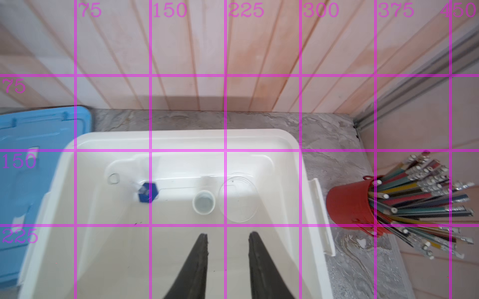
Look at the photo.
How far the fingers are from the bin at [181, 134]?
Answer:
~17.4 cm
